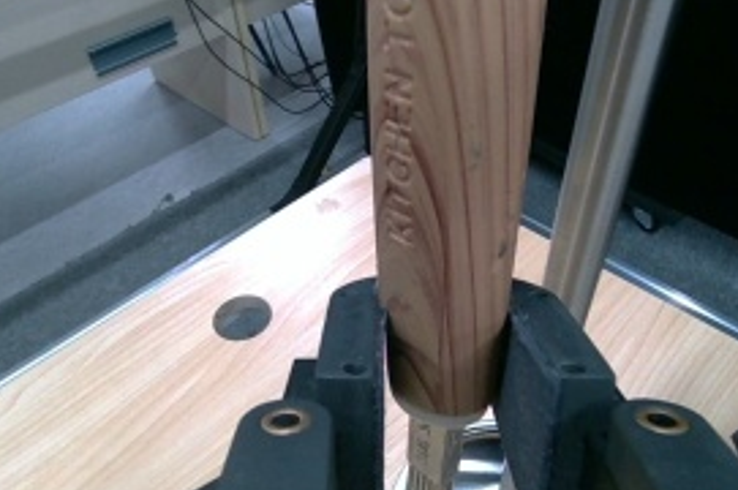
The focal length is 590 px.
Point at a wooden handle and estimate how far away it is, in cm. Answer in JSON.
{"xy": [453, 14], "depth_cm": 6.8}
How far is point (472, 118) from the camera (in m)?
0.07
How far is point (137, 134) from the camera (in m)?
1.72
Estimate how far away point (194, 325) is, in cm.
49.1
